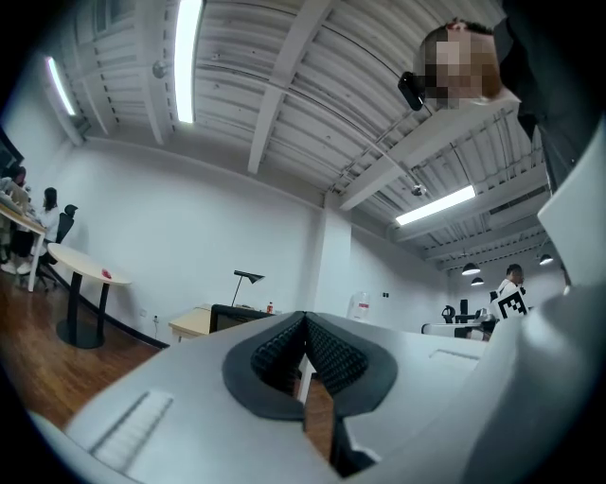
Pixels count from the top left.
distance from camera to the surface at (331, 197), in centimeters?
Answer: Approximately 256.9 cm.
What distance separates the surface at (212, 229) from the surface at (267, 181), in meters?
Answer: Approximately 1.157 m.
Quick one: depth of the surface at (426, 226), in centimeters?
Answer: Approximately 259.2 cm.
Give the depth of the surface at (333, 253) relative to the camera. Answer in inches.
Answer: Approximately 86.7 in.
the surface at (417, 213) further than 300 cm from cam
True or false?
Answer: False.
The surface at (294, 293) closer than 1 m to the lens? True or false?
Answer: False.
